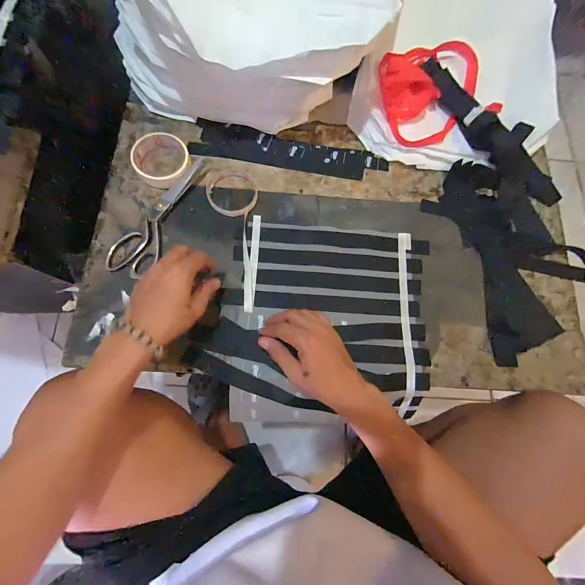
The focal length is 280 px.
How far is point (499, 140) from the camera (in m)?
0.48
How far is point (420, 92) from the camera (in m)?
0.48
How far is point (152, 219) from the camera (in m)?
0.45
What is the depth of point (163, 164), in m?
0.46
